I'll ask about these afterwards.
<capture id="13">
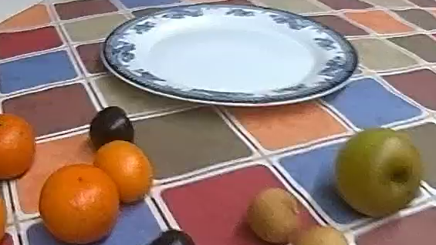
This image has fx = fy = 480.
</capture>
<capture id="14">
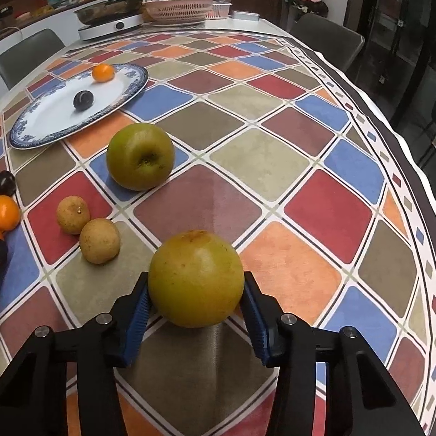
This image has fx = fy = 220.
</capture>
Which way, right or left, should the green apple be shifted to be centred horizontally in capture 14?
Right
